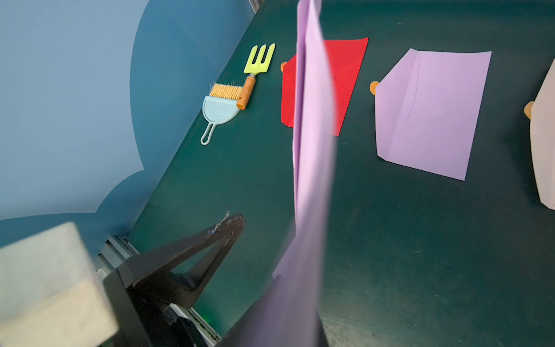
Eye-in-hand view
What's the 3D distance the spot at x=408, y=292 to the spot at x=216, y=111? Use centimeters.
I'd say 52.5 cm.
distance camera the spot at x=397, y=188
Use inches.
The camera is 14.2 in from the spot at x=397, y=188.
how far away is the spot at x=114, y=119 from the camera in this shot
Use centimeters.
49.6 cm.
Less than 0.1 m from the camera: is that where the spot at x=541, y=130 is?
Nope.
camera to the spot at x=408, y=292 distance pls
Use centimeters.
The depth is 31.3 cm.
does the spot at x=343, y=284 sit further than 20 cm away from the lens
Yep.
